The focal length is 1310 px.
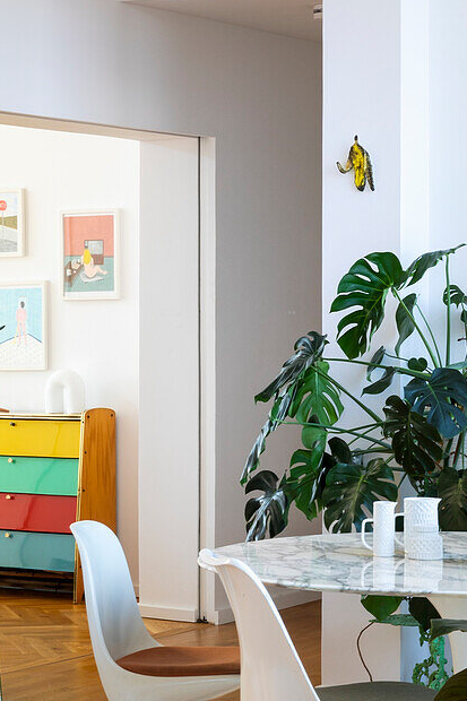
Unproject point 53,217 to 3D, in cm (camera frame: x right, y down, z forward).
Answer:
(-109, -80, 794)

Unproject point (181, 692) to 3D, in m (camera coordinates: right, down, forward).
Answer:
(-0.13, 0.87, 3.44)

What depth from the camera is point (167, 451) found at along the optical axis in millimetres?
6635

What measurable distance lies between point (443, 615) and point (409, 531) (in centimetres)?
23

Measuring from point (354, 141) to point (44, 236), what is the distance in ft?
12.0

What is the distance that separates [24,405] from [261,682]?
5.33 meters

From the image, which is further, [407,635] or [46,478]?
[46,478]

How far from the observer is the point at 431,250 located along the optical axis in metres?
4.81

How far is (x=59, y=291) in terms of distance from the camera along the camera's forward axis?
7.92 m

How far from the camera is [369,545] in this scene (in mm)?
3546

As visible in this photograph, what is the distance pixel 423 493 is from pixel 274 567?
128 centimetres

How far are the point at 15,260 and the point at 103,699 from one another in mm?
3582

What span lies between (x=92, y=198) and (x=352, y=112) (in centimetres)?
329

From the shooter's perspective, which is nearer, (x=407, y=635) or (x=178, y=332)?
(x=407, y=635)

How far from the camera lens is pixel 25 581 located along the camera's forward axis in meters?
7.40

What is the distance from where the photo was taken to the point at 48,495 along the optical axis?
7.33 m

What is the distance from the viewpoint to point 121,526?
7.37 meters

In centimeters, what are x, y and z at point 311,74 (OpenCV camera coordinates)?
(42, -151, 706)

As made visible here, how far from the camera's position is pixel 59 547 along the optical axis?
284 inches

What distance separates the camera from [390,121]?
4639 mm

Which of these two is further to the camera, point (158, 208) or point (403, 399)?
point (158, 208)
